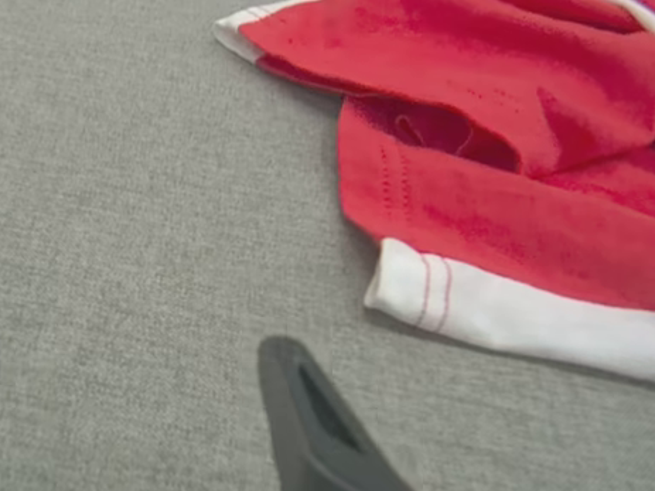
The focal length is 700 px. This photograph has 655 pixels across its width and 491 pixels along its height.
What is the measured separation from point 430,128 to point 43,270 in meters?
0.128

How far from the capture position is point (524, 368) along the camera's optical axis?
0.183 meters

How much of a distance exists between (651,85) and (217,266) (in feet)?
0.502

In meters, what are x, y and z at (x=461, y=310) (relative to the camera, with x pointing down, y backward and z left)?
(0.016, -0.178, -0.031)

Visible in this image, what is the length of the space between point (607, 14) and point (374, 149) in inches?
3.87

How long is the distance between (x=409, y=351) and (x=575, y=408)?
40 millimetres

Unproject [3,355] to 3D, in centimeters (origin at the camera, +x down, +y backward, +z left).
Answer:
(2.3, -13.7, 6.8)

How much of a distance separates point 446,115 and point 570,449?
107 millimetres

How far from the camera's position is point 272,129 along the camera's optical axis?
233mm

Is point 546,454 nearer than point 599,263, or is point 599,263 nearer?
point 546,454

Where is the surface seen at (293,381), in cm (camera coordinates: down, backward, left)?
(1.8, -9.3, 0.4)

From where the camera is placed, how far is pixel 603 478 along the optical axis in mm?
166

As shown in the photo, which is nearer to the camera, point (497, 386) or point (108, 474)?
point (108, 474)

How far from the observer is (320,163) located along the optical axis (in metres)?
0.224

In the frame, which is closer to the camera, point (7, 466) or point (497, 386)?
point (7, 466)

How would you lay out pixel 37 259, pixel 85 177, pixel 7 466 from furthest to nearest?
pixel 85 177
pixel 37 259
pixel 7 466

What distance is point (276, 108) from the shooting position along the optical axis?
0.244 metres

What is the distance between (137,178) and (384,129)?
79mm

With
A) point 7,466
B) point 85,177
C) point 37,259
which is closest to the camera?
point 7,466

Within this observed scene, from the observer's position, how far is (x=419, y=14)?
256mm

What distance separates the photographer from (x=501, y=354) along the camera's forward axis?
184mm

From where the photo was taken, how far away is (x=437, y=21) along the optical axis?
0.835 ft

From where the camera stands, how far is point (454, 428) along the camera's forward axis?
0.535ft
